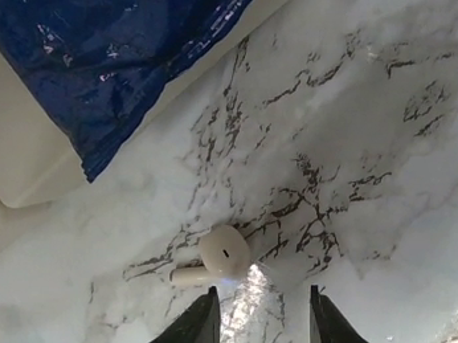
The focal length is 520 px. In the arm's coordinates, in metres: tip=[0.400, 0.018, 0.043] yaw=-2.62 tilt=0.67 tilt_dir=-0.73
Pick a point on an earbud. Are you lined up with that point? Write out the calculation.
Earbud: pixel (224, 250)
Spot straight below the gripper: (286, 281)
Gap right in the image ≈ -0.017 m
Gap up in the image ≈ 0.013 m
Image right, in the arm's axes = (cos(yaw), sin(yaw)) = (cos(-2.62), sin(-2.62)) = (-0.867, -0.498)
Image up, in the arm's axes = (-sin(yaw), cos(yaw)) = (0.498, -0.867)
Move = gap right × image right + gap up × image up = -0.017 × (-0.867, -0.498) + 0.013 × (0.498, -0.867) = (0.021, -0.003) m
Target = tip + move = (0.400, 0.018) + (0.021, -0.003) = (0.421, 0.015) m
Length of the move = √(0.021² + (-0.003)²) = 0.021 m
Lined up (within 0.02 m)? 0.021 ≥ 0.02, so no
